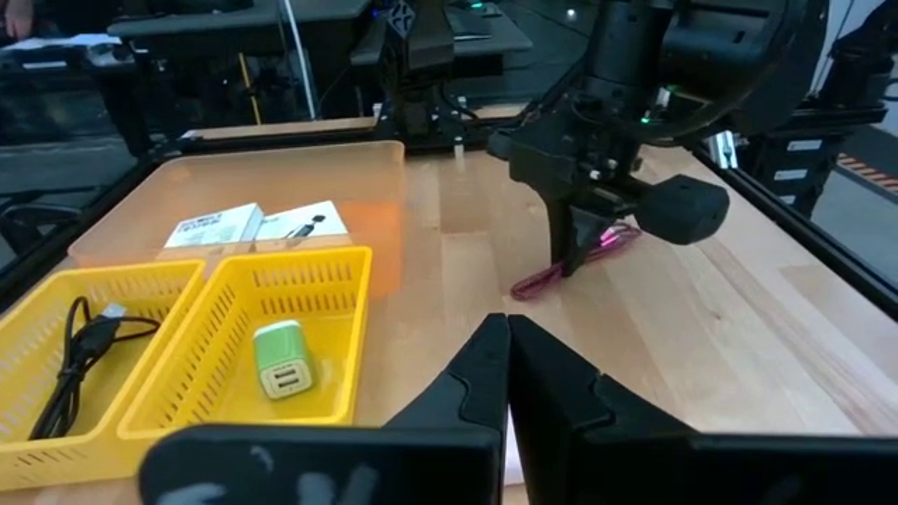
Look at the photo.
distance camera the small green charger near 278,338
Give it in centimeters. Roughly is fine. Around 29 centimeters
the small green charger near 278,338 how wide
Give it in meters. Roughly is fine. Around 0.03 meters
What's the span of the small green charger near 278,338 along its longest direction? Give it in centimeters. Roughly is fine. Around 5 centimeters
